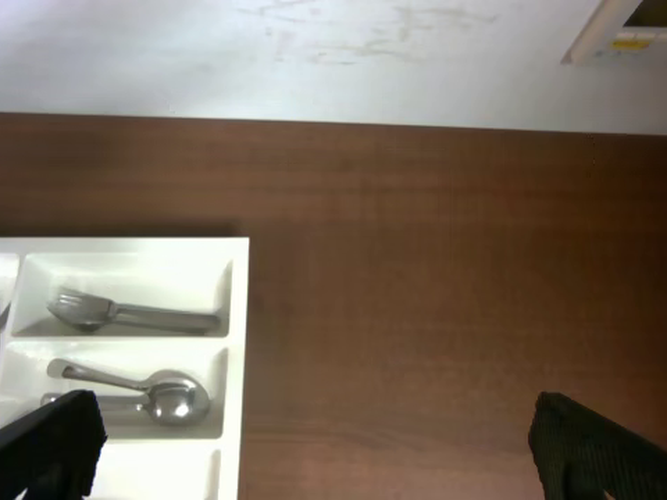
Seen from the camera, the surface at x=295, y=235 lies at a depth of 0.580 meters.
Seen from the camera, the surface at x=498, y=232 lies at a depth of 0.597 meters.
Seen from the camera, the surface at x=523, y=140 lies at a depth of 0.650 meters.
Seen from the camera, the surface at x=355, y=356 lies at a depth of 0.530 meters.
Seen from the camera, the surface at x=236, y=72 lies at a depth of 0.557 meters.
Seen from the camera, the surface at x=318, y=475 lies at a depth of 0.483 meters.
